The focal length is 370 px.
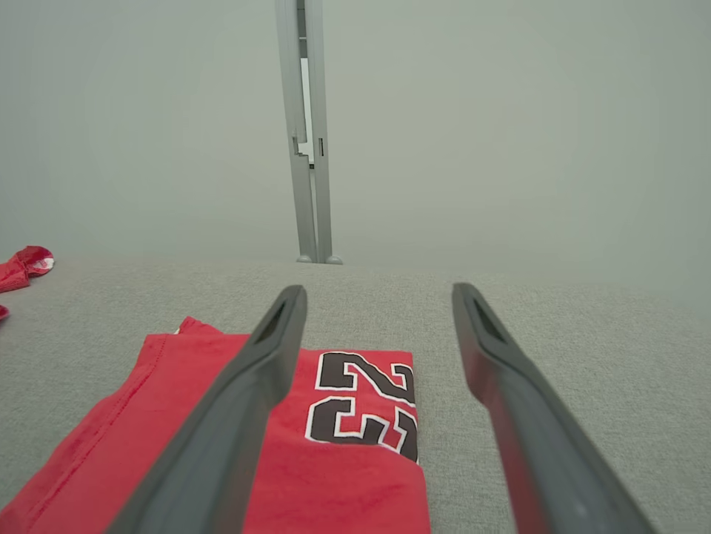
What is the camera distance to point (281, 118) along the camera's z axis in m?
0.745

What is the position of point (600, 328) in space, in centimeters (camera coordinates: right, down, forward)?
(25.5, 6.5, 37.1)

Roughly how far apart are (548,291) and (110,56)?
922mm

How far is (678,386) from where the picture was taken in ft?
0.969

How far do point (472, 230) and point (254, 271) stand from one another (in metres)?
0.491

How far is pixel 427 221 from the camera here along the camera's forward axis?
791 millimetres

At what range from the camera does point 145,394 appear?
0.815 ft

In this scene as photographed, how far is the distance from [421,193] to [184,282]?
1.626 ft

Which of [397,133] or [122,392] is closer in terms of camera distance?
[122,392]

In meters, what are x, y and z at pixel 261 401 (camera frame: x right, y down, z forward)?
(-0.020, 0.028, 0.078)

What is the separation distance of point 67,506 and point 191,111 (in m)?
0.766

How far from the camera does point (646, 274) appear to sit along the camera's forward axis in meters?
0.762

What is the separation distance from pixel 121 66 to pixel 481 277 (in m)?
0.821

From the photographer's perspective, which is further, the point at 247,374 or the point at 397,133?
the point at 397,133

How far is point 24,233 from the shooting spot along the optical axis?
0.976 m

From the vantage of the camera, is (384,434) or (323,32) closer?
(384,434)

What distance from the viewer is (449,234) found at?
79.5cm

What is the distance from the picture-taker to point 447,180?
0.746 metres

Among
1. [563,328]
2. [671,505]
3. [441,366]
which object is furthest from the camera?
[563,328]

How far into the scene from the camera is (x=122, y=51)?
0.733 meters

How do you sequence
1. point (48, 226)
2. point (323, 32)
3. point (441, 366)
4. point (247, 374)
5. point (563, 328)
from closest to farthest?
point (247, 374) → point (441, 366) → point (563, 328) → point (323, 32) → point (48, 226)

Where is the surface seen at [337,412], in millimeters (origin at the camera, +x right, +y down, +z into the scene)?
(-12, 94, 235)

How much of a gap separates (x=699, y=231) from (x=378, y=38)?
74.5cm
